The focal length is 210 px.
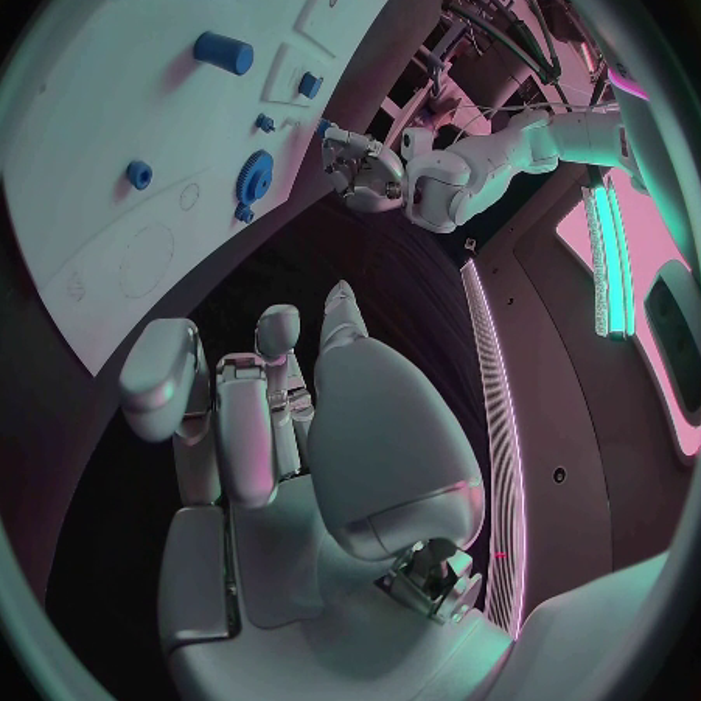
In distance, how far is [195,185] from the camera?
135 mm

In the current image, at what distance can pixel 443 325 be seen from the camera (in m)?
1.62

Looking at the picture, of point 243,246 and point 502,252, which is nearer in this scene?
point 243,246

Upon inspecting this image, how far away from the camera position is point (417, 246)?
2011 mm

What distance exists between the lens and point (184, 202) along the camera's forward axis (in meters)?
0.13

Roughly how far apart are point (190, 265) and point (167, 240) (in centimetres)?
6.2

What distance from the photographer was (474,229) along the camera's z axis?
2.34 metres

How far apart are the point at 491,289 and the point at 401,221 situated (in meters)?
1.19

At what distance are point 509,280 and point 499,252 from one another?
0.51 meters

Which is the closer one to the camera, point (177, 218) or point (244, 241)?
point (177, 218)

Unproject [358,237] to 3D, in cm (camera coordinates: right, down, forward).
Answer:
(6.0, -63.6, 138.7)

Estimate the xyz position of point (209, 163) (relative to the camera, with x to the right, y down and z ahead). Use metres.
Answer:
(-0.127, -0.138, 0.134)

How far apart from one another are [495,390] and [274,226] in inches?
70.89

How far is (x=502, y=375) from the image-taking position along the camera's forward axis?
1.49 m

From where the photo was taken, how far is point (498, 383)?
149.7cm

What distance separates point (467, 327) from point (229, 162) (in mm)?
2203

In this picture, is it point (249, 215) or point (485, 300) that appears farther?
point (485, 300)

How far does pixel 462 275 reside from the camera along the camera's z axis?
2.57 meters

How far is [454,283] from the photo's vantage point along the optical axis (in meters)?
2.26

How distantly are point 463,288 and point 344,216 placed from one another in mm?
1836

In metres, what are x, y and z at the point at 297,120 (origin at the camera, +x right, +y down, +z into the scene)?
(-0.067, -0.252, 0.213)

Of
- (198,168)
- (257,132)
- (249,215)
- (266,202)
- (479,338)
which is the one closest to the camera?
(198,168)

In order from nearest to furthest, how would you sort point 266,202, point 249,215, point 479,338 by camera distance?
point 249,215 → point 266,202 → point 479,338
